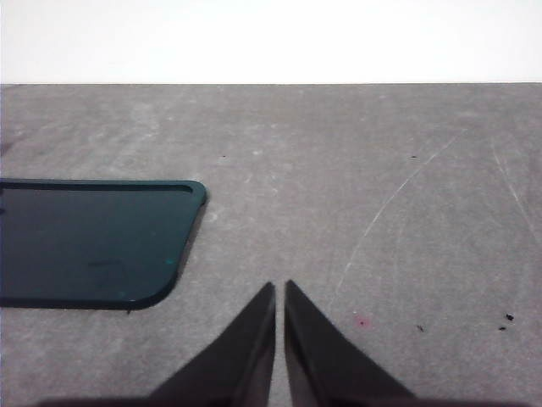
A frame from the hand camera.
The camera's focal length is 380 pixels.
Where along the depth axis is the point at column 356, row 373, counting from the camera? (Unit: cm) About 7.2cm
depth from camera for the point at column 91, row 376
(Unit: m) About 0.223m
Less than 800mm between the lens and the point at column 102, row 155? Yes
